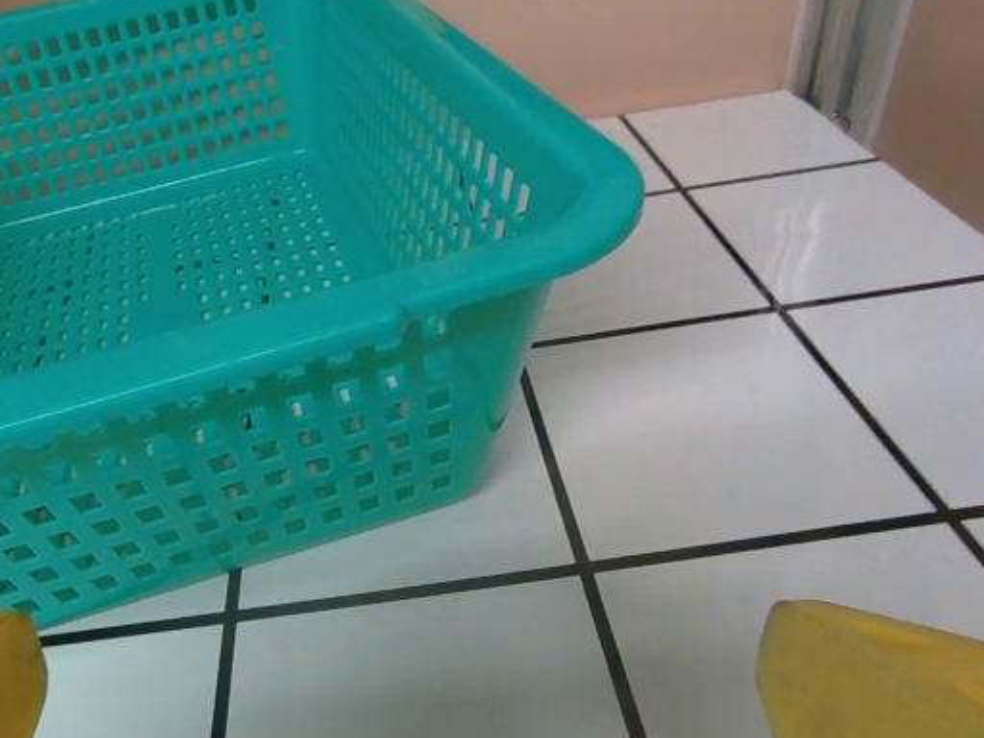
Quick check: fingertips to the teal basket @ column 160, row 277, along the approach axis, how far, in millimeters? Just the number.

272

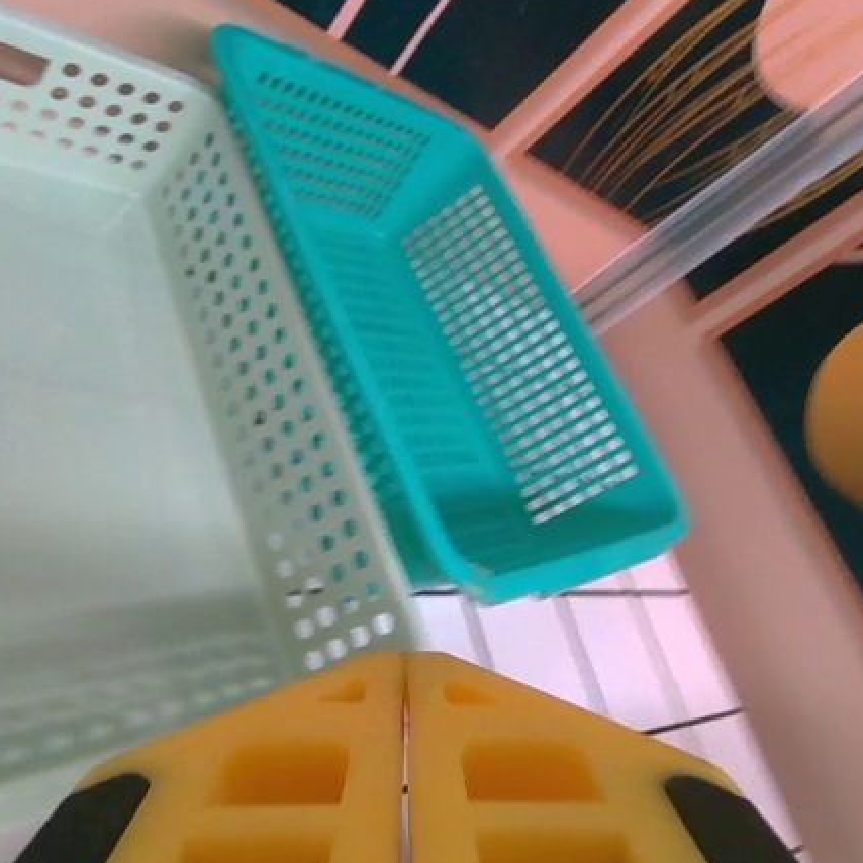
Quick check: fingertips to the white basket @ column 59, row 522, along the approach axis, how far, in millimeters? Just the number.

208

